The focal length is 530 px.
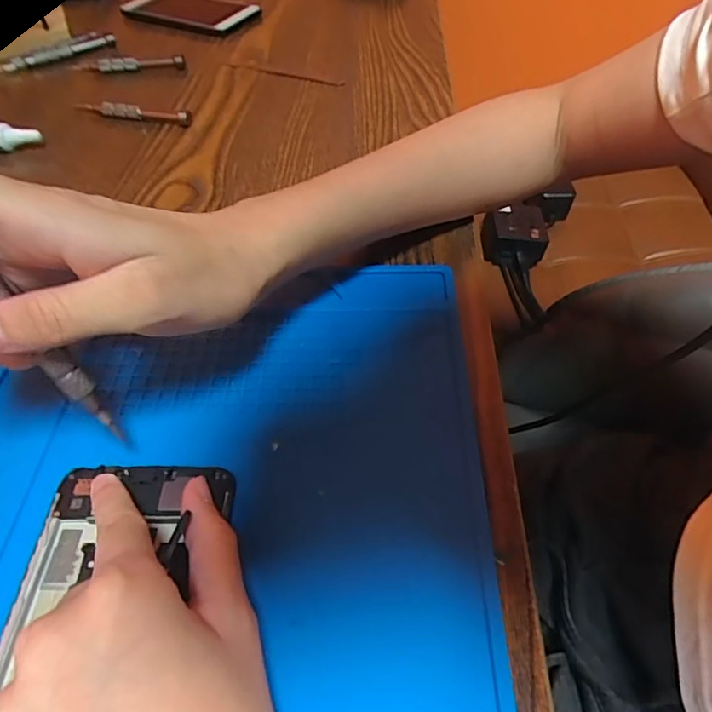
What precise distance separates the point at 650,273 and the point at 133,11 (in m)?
0.602

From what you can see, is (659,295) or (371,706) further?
(659,295)

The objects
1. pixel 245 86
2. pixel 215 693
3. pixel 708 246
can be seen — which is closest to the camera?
pixel 215 693

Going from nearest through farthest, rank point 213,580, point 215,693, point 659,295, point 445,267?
1. point 215,693
2. point 213,580
3. point 445,267
4. point 659,295

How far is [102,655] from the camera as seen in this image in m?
0.131

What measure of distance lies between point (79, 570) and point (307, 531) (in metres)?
0.085

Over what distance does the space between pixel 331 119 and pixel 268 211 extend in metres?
0.220

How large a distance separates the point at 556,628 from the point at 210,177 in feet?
1.420

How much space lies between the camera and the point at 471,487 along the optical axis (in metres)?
0.218

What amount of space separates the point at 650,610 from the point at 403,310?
0.275m

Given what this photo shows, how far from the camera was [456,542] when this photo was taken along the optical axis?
202mm

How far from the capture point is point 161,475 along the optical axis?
0.217 metres

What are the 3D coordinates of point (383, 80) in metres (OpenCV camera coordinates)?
(0.024, -0.236, 0.454)

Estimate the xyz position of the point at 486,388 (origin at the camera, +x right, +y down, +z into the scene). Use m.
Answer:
(0.062, 0.015, 0.251)

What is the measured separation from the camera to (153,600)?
14.1 centimetres

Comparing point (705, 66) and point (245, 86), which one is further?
point (245, 86)

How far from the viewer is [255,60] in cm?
49.1

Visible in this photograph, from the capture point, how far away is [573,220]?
0.736 m

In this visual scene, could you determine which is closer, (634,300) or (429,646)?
(429,646)

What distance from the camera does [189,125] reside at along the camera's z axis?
413mm

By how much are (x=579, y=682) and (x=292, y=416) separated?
0.326m

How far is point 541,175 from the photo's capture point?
325 millimetres

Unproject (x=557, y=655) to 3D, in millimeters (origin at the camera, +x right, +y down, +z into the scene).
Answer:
(156, 232, 411)
